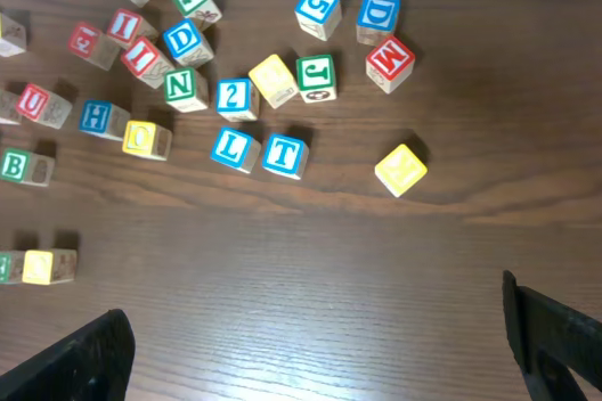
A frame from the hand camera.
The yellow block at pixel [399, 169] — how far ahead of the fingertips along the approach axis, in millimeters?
203 millimeters
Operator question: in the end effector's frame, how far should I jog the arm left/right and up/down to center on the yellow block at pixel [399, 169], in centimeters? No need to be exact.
7 centimeters to the right / 3 centimeters down
